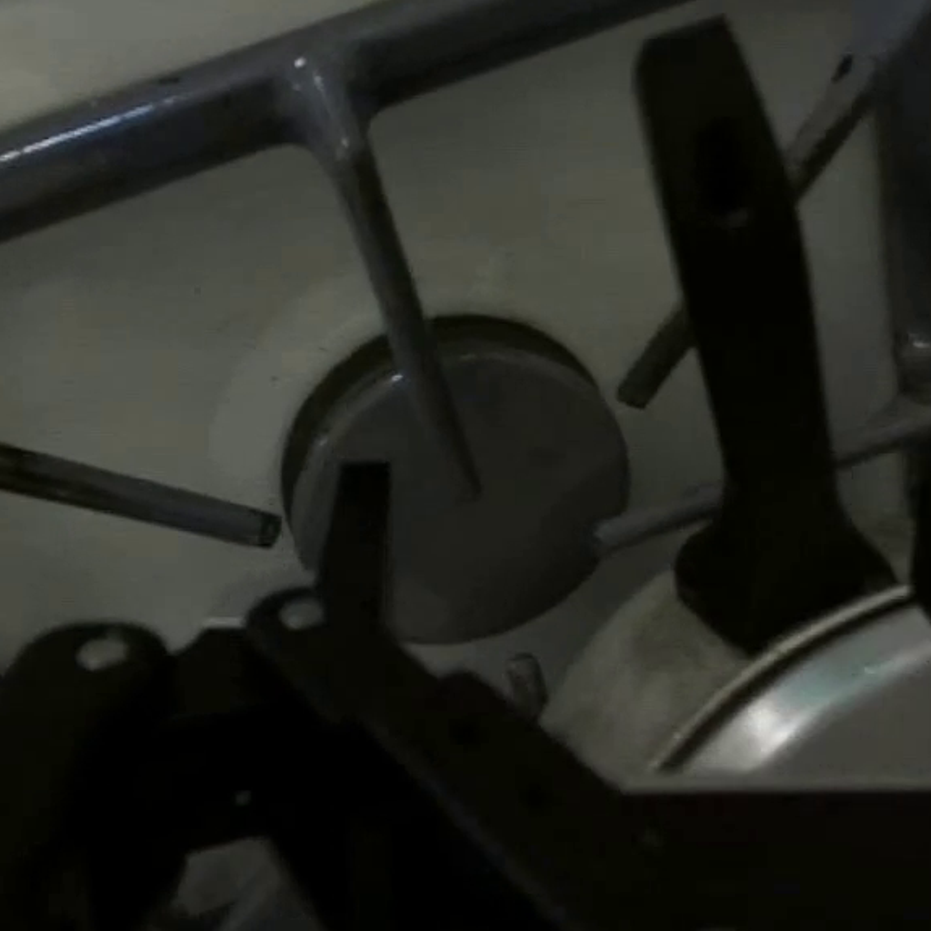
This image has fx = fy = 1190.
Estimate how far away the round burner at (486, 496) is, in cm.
29.8
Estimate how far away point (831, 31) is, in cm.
25.2
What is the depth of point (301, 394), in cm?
28.3
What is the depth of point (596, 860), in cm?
7.8
